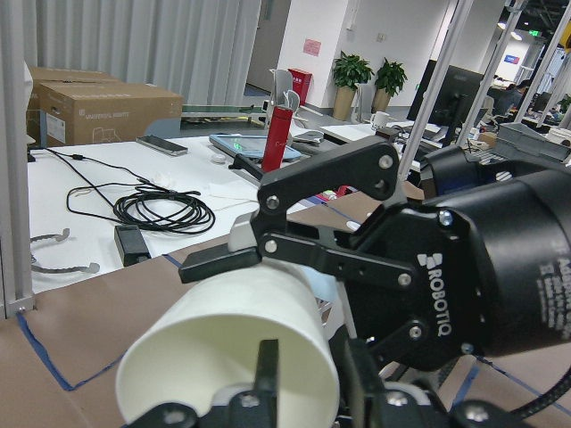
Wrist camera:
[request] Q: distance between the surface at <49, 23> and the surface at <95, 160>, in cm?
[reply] Approx. 259.7 centimeters.
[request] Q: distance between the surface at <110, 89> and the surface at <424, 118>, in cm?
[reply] Approx. 245.0 centimeters.
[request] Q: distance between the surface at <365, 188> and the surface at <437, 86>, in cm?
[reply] Approx. 120.5 centimeters.
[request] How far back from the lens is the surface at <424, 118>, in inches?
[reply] Approx. 50.3 inches.
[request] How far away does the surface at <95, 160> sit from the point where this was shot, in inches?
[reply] Approx. 45.5 inches.
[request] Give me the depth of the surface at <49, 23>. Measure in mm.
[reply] Approx. 3054 millimeters.
